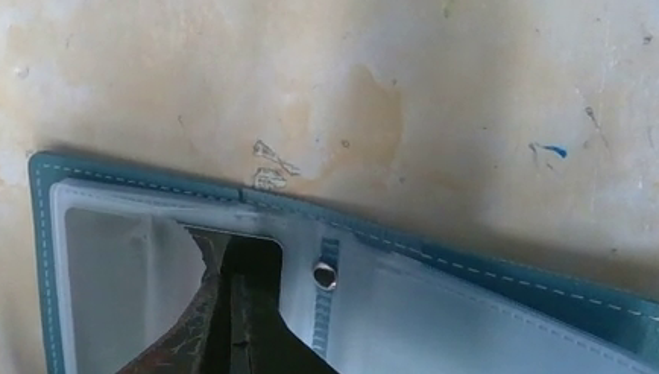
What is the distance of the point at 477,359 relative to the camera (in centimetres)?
14.1

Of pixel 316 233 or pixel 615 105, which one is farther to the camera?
pixel 316 233

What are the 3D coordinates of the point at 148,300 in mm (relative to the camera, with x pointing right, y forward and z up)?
(-47, 166, -29)

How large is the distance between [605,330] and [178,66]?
0.335ft

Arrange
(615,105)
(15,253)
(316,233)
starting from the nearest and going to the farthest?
(615,105)
(316,233)
(15,253)

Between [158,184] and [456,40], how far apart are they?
0.076 meters

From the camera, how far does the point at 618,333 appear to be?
0.425 ft

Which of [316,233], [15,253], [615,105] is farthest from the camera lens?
[15,253]

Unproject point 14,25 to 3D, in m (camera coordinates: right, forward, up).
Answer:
(-0.077, 0.154, 0.040)

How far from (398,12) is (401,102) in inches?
0.68

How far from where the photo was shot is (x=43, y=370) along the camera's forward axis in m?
0.191

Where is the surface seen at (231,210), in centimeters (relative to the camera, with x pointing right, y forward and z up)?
(-2.2, 14.8, -0.5)

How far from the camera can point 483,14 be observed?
0.401ft

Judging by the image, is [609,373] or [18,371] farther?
[18,371]

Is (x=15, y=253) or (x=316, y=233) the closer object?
(x=316, y=233)

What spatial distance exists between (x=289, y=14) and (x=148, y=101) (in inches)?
1.59

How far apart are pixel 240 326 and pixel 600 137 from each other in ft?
0.237

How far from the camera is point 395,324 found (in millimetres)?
145

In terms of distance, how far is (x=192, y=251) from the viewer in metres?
0.156

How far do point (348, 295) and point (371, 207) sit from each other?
0.021m

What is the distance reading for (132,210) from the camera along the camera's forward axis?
0.155 metres

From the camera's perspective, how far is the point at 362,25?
0.129m

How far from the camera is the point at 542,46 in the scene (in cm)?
12.1
